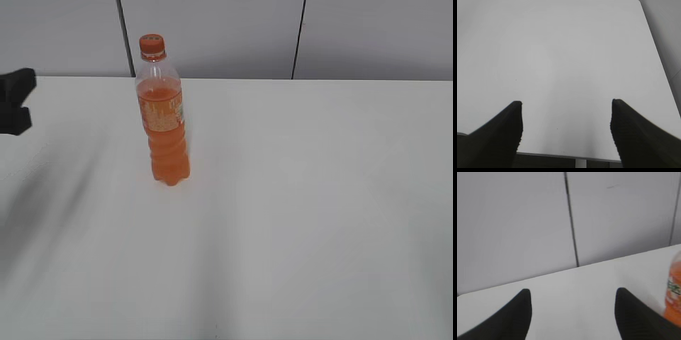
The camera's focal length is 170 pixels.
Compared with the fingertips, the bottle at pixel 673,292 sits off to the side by 13.7 cm right.
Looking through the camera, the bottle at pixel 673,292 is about 23.3 cm away.
